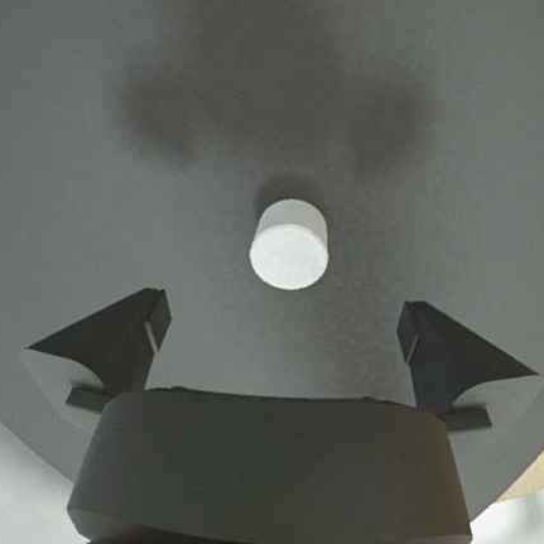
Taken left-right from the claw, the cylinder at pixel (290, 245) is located 0.1 cm to the right.
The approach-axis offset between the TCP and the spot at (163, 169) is 6.7 cm.
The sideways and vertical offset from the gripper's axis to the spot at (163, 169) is 6.0 cm to the left and 2.6 cm up.
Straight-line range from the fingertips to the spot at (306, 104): 8.5 cm.
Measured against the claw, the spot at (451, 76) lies right.
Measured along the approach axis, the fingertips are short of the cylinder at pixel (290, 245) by 3.9 cm.
